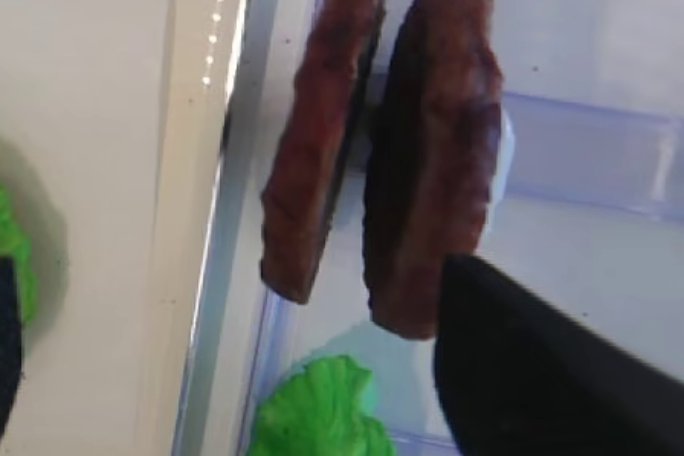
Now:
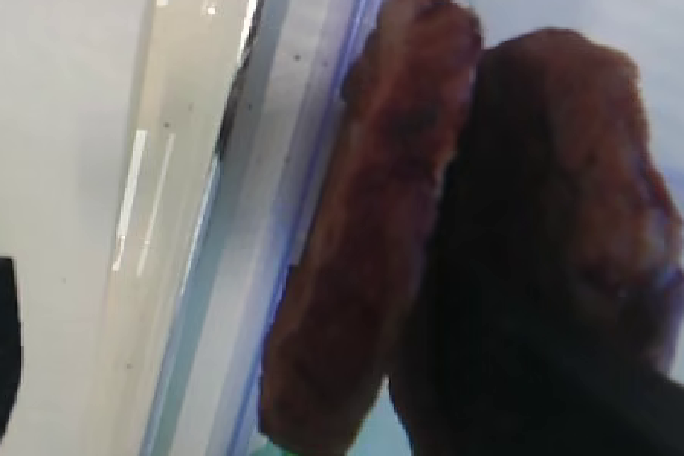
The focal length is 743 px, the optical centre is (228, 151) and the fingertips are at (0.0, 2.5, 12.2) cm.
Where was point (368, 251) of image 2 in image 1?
[310, 113]
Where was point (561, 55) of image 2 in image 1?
out of view
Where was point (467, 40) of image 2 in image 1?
out of view
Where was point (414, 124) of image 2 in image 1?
[337, 34]
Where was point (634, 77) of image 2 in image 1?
out of view
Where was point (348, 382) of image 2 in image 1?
[304, 199]
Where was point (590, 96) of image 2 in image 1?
[451, 9]
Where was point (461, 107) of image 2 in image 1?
[367, 20]
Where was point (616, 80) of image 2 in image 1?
out of view
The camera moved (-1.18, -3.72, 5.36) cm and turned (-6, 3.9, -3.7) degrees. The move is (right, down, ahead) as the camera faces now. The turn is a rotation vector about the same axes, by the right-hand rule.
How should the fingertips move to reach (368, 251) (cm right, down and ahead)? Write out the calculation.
Match in image 1: (310, 113)
Lens distortion: small
Corrected for the turn = (310, 113) rotated by (6, -3.9, 3.7) degrees = (265, 39)
Shift in y = 39 − 251 = -212 px
Pixels from centre = 39 − 151 = -112 px
Depth = (focal length × move down − pixels from centre × move ahead) ÷ shift = (743 × (-3.72) − (-112) × 5.36) ÷ (-212) = (-2763.96 − (-600.32)) ÷ (-212) = -2163.64 ÷ (-212) = 10.2 cm
Right of the camera = (x − centre x) × depth ÷ focal length = (368 − 228) × 10.2 ÷ 743 = 1.9 cm
Down from the camera = (y − centre y) × depth ÷ focal length = (251 − 151) × 10.2 ÷ 743 = 1.4 cm
Offset = (right, down, depth) − fingertips = (1.9, 1.4, 10.2) − (0.0, 2.5, 12.2) = (1.9, -1.1, -2.0) cm
If I closed now, would that point be between the fingertips? no
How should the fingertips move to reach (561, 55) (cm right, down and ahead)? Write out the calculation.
Match in image 1: out of view, so can't triangulate
Depth ≈ 12.4 cm
Right of the camera = (x − centre x) × depth ÷ focal length = (561 − 228) × 12.4 ÷ 743 = 5.6 cm
Down from the camera = (y − centre y) × depth ÷ focal length = (55 − 151) × 12.4 ÷ 743 = -1.6 cm
Offset = (right, down, depth) − fingertips = (5.6, -1.6, 12.4) − (0.0, 2.5, 12.2) = (5.6, -4.1, 0.2) cm
If I closed now, would that point be between the fingertips? no
